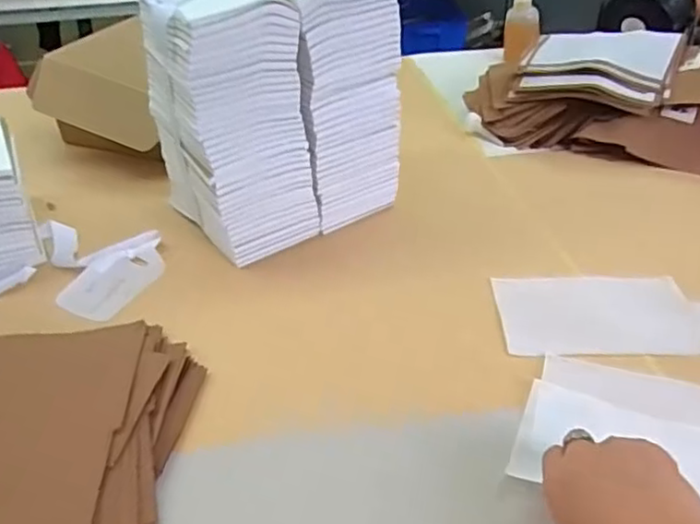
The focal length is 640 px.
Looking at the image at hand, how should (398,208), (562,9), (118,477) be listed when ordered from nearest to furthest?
1. (118,477)
2. (398,208)
3. (562,9)

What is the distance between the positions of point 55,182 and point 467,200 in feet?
1.82

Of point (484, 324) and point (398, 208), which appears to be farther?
point (398, 208)

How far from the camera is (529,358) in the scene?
576mm

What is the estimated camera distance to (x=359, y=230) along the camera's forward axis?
2.486 ft

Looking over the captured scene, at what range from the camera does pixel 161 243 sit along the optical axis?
731 millimetres

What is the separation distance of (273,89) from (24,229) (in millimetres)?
321

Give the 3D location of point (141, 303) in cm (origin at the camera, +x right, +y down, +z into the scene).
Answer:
(-21.3, 4.2, 65.0)

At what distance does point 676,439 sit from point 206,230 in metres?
0.50

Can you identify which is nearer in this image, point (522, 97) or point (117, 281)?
point (117, 281)

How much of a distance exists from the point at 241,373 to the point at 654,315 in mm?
379

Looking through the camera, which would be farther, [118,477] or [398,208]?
[398,208]

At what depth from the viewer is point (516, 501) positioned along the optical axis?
47.0 cm

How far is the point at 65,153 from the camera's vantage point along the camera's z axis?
3.004 feet

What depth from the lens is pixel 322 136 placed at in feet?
2.24

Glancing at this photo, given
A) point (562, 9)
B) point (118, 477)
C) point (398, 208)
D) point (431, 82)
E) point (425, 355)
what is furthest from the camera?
point (562, 9)

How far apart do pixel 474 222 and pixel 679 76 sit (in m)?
0.35

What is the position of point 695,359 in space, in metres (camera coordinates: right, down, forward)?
(0.296, 0.083, 0.567)

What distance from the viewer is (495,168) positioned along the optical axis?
2.808 feet

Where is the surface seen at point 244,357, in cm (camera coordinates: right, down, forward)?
(-9.7, 8.8, 59.5)

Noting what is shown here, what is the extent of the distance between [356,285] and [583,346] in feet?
0.76

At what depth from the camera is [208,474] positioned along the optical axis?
1.625 ft

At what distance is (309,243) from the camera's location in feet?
2.44
